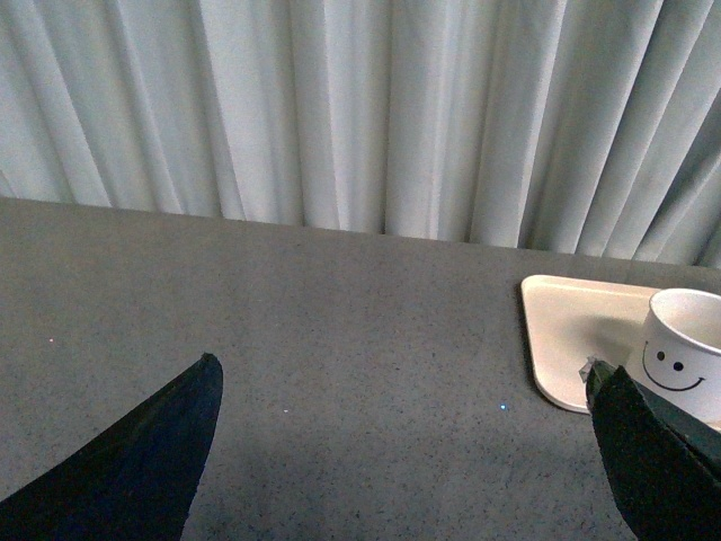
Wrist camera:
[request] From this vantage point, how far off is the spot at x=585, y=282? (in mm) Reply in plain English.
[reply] From the viewpoint of this photo, the spot at x=585, y=282 is 585 mm away.
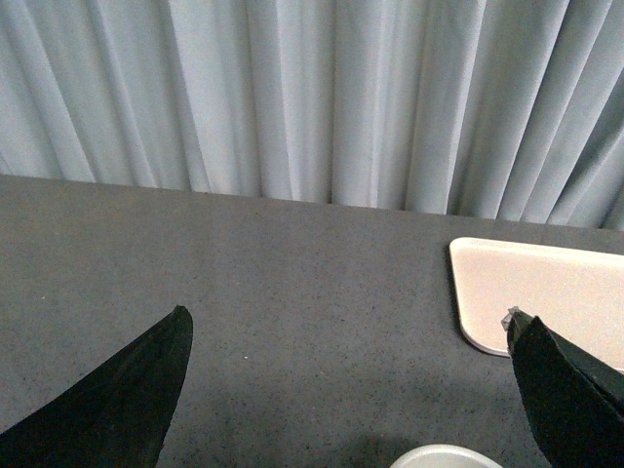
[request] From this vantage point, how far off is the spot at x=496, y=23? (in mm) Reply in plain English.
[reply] From the viewpoint of this photo, the spot at x=496, y=23 is 525 mm away.
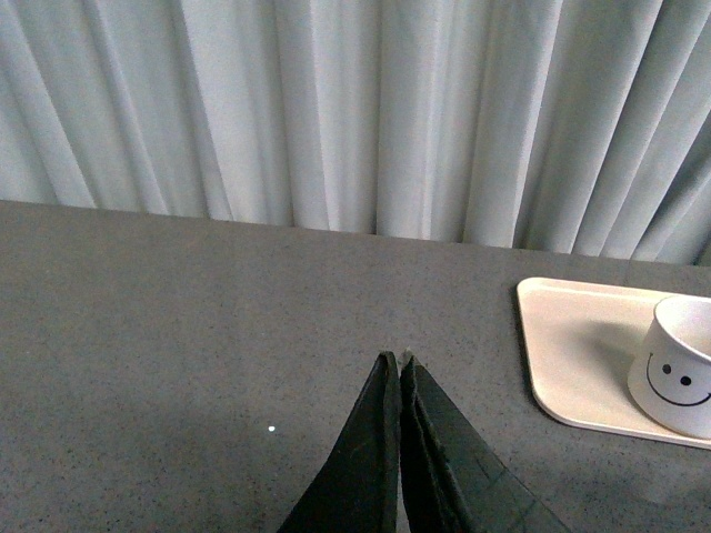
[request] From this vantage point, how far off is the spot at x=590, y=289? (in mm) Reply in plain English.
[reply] From the viewpoint of this photo, the spot at x=590, y=289 is 557 mm away.
